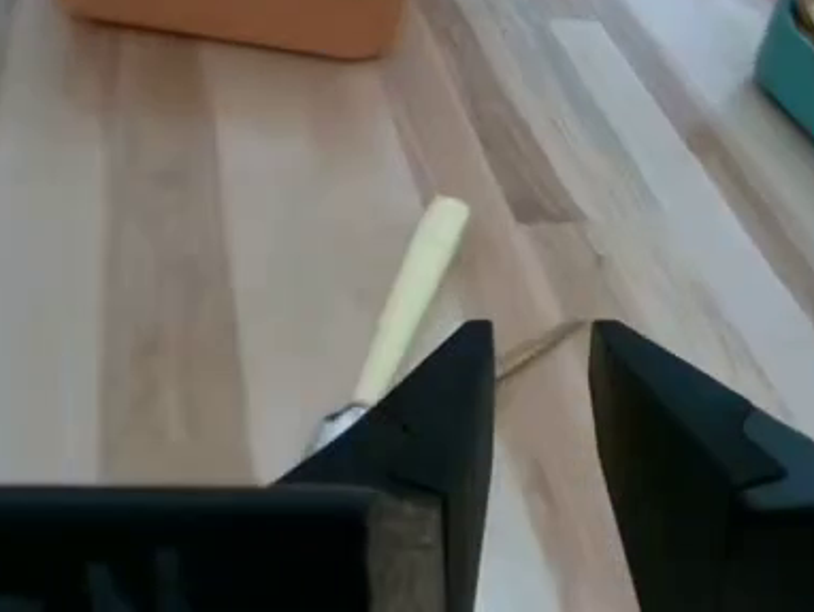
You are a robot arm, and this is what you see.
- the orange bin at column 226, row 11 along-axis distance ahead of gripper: 0.275 meters
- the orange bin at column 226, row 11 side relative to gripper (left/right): left
